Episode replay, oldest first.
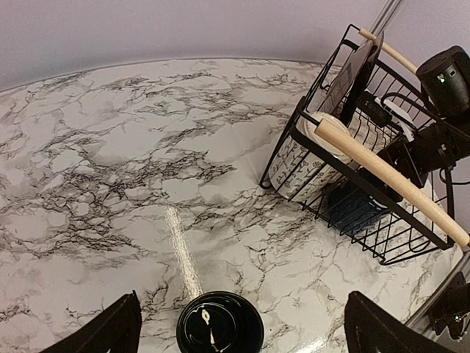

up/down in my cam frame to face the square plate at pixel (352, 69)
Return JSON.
{"result": "up"}

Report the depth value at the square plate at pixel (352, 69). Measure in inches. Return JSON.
{"result_in": 16}

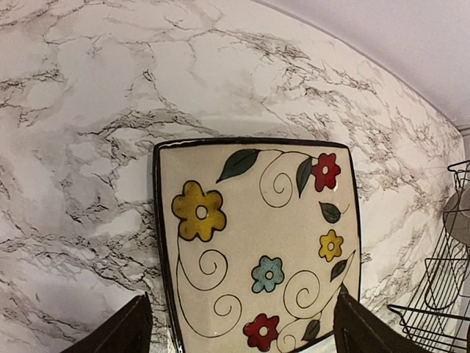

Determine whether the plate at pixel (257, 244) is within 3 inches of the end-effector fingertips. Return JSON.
{"result": false}

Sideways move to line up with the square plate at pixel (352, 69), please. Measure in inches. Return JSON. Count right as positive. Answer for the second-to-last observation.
{"right_in": 8}

